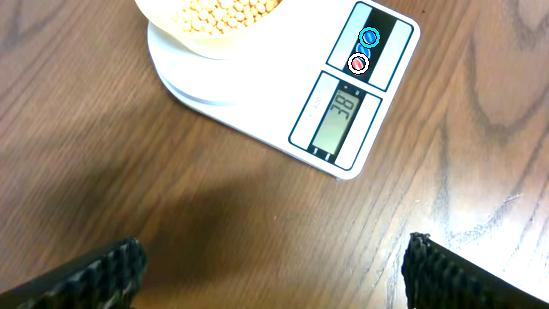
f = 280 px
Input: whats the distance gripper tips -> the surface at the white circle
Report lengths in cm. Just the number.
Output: 18.7
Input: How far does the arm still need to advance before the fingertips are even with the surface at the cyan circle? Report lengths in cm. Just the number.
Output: 18.3
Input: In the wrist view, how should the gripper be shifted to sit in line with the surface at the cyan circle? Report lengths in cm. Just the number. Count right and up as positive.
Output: [+7.9, +5.9]
